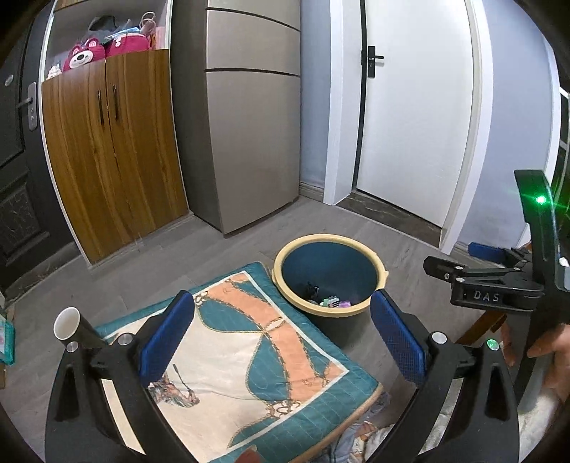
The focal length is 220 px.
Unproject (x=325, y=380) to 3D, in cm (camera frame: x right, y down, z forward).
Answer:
(7.1, 24.1, 29.7)

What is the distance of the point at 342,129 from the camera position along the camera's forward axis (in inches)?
42.76

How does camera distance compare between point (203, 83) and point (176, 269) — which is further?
point (176, 269)

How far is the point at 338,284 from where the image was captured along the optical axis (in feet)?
2.120

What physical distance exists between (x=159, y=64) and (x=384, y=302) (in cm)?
108.0

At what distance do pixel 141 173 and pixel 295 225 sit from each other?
79.8 cm

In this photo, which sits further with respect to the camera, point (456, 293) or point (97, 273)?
point (97, 273)

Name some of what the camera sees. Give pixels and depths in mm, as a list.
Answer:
- teal bin (330, 265): 625 mm

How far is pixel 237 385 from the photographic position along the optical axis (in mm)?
297

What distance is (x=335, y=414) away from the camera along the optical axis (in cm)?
24.6

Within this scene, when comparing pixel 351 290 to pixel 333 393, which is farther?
pixel 351 290

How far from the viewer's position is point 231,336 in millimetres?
380

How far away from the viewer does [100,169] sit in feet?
2.077

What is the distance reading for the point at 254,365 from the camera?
1.083ft

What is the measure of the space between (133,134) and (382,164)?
56.16 inches

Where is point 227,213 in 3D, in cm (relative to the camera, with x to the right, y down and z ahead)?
(-24.8, -9.1, 97.9)

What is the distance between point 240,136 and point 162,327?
2.975 ft

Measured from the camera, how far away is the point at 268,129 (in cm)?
95.2
